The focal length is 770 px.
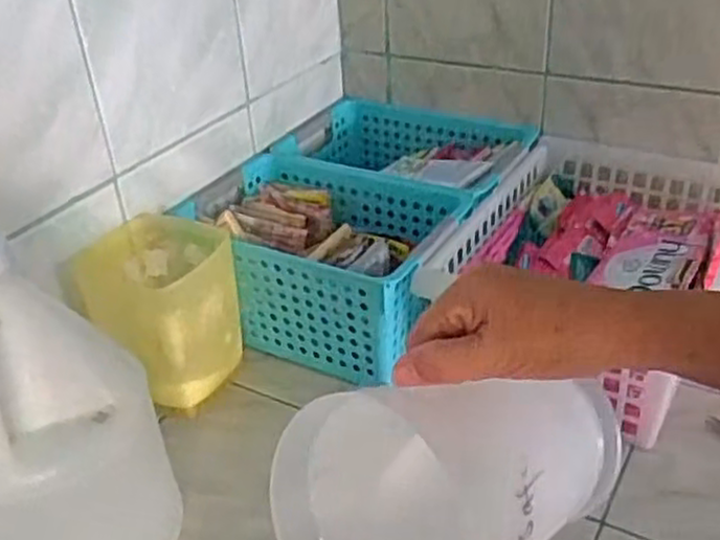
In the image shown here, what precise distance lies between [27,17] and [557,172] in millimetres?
576

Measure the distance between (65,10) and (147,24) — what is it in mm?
90

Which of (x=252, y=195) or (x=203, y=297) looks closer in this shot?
(x=203, y=297)

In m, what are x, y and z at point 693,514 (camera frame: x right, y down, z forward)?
(0.266, 0.195, 0.609)

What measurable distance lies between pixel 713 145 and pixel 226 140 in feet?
1.71

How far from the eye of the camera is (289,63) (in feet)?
2.96

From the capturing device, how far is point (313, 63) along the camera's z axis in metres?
0.94

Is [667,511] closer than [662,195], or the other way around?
[667,511]

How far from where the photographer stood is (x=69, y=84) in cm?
64.6

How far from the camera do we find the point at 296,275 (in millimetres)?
722

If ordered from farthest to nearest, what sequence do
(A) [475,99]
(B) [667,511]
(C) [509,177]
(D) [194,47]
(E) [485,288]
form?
(A) [475,99]
(C) [509,177]
(D) [194,47]
(B) [667,511]
(E) [485,288]

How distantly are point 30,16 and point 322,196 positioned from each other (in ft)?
1.14

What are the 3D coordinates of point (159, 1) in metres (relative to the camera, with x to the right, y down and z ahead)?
(-0.182, -0.244, 0.708)

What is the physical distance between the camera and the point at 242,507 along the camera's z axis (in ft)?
2.11

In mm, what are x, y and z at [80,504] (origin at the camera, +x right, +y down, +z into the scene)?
(-178, 150, 493)

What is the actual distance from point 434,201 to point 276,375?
242 millimetres

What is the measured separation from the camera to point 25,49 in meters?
0.60

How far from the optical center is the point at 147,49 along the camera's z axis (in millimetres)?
708

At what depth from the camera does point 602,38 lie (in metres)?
0.85

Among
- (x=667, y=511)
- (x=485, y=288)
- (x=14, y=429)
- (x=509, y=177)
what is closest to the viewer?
(x=485, y=288)

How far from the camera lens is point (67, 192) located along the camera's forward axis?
26.41 inches

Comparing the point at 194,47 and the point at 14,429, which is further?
the point at 194,47

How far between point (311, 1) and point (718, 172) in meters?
0.50
